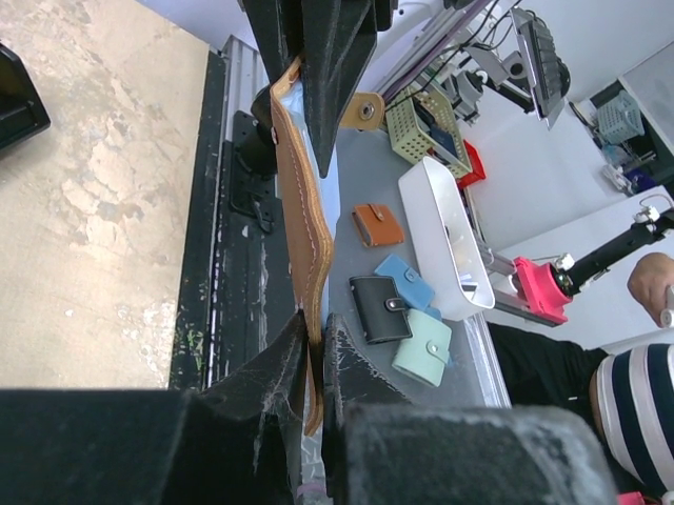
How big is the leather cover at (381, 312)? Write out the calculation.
True span ≈ 10.4 cm
Edge pixels: (373, 277), (389, 341)
Span in the image = √((389 - 373)² + (341 - 277)²) = 66 px
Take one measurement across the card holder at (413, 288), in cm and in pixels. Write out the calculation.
True span ≈ 10.4 cm
Edge pixels: (383, 261), (429, 304)
Span in the image = √((429 - 383)² + (304 - 261)²) = 63 px
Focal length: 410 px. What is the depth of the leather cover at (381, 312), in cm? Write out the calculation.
Distance = focal length × true span / span in the image = 410 × 10.4 / 66 = 64.6 cm
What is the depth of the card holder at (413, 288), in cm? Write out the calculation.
Distance = focal length × true span / span in the image = 410 × 10.4 / 63 = 67.7 cm
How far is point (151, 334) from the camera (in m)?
0.411
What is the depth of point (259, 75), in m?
0.749
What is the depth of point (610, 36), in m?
2.505
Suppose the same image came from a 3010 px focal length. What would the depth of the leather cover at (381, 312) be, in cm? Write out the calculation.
Distance = focal length × true span / span in the image = 3010 × 10.4 / 66 = 474.3 cm
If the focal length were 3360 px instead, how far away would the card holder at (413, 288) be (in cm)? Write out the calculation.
Distance = focal length × true span / span in the image = 3360 × 10.4 / 63 = 554.7 cm
